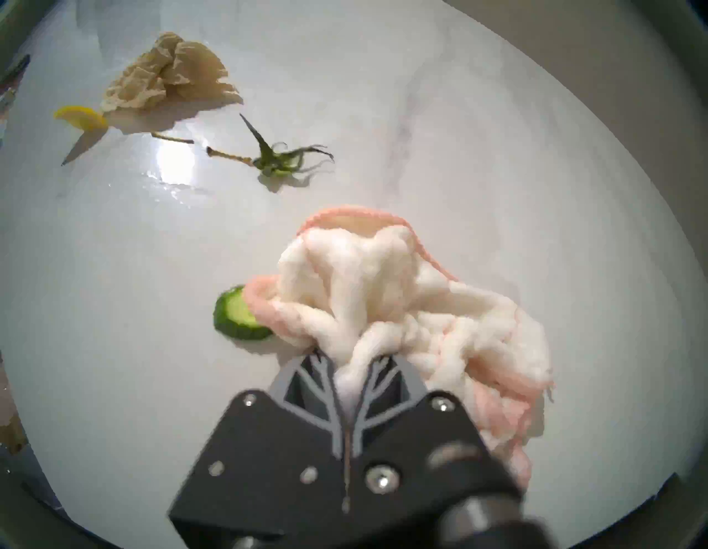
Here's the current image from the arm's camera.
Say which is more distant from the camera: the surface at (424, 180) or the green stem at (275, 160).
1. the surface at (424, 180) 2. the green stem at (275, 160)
1.
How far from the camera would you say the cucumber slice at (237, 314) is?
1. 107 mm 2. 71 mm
1.
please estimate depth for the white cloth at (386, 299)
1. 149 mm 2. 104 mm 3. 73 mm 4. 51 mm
2.
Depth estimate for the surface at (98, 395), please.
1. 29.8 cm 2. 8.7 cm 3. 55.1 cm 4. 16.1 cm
2.
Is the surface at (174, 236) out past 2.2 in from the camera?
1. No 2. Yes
2.
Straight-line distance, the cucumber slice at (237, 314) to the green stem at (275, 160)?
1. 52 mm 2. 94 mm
2.
